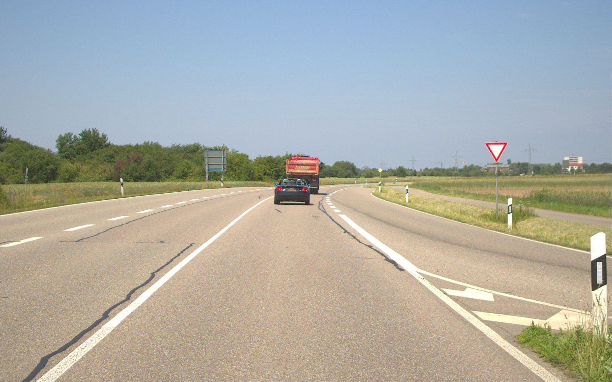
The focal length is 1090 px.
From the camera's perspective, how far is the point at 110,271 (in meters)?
16.2

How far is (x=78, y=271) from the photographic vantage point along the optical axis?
16.1 metres

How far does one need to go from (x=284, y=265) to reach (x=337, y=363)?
8.73m

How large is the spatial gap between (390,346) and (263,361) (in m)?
1.49

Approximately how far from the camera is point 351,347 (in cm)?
962

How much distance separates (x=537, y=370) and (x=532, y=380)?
0.44 metres

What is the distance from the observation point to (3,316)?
11217 millimetres

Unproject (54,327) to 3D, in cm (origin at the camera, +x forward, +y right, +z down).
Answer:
(1053, -240, 134)

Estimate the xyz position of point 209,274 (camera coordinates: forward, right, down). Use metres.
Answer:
(15.95, -1.37, 1.27)

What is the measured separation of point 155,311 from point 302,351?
286 centimetres

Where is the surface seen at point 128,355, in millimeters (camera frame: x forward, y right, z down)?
(8990, -1445, 1381)

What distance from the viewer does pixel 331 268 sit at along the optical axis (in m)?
17.2

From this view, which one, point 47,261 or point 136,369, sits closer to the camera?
point 136,369

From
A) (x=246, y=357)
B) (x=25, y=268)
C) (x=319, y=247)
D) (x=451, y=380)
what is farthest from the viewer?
(x=319, y=247)

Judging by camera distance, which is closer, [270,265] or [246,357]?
[246,357]

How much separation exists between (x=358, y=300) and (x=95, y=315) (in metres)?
3.25

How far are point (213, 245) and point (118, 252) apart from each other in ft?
10.1

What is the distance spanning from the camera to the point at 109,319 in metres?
11.1

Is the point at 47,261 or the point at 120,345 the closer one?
the point at 120,345

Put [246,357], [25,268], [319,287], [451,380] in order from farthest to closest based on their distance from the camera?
[25,268] > [319,287] > [246,357] > [451,380]

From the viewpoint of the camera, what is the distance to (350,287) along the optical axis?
1458 centimetres

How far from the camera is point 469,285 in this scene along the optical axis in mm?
15152

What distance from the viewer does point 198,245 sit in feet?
72.9
